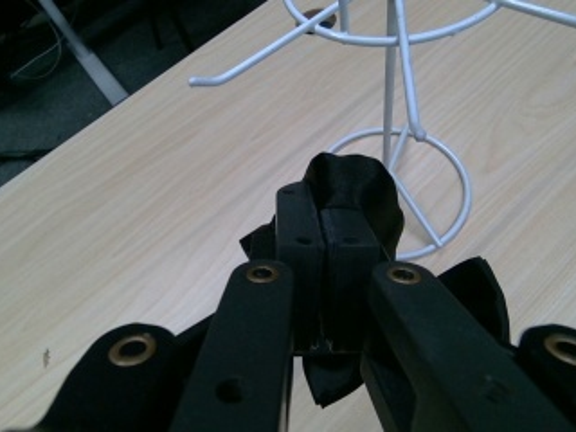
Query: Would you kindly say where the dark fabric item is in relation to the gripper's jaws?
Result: The dark fabric item is between the gripper's jaws, with parts of it sticking out around them.
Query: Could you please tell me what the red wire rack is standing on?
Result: The rack is white; it's on a table.
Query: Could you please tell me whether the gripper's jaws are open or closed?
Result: The gripper's jaws are closed, pinching something between them.
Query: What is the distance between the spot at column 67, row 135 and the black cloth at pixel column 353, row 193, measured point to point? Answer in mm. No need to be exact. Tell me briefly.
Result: I'd say 1554 millimetres.
